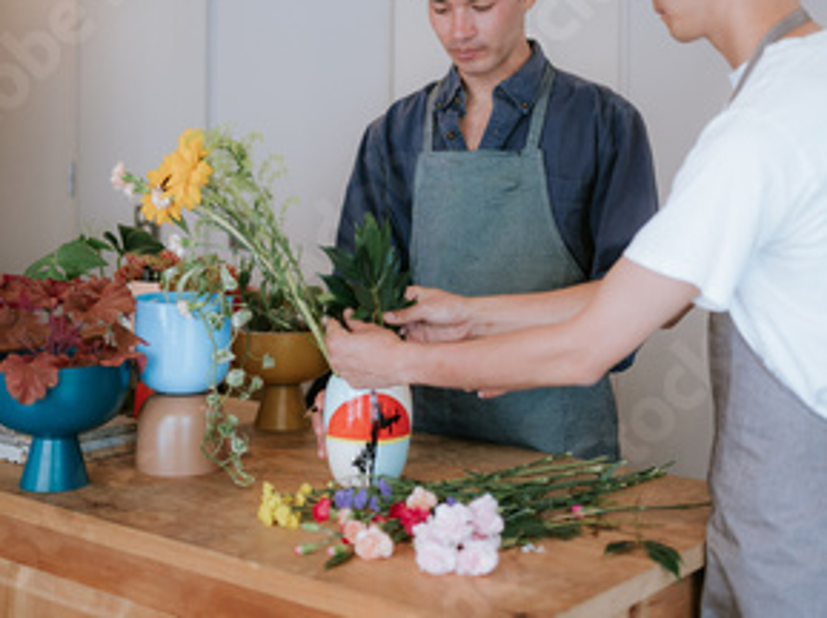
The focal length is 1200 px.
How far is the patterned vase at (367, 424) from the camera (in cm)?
164.3
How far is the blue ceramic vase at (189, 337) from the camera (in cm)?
175.8
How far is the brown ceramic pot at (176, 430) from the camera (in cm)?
176.3
